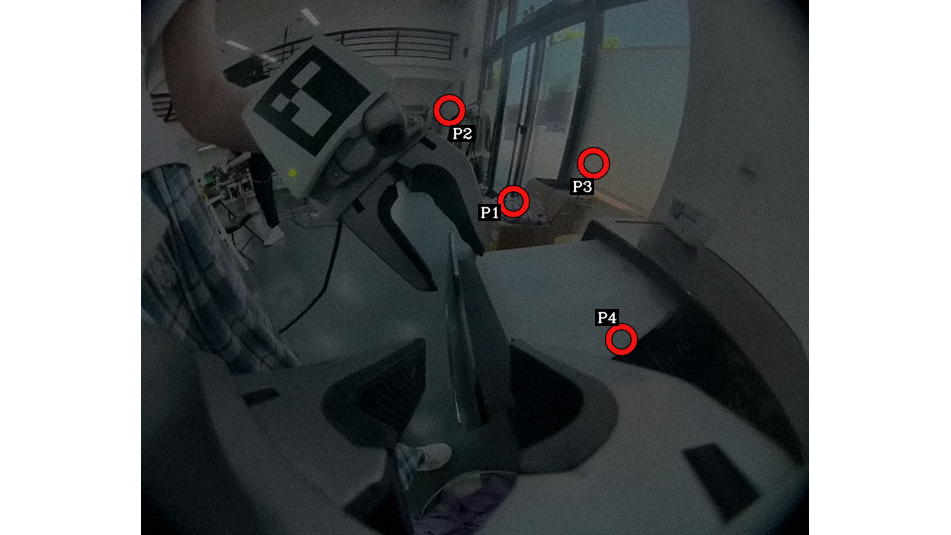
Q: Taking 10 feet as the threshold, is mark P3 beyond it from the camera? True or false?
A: False.
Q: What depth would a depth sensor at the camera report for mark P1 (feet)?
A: Approximately 4.6 feet.
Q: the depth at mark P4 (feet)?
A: Approximately 0.5 feet.
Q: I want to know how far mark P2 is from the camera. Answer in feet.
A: Approximately 12.3 feet.
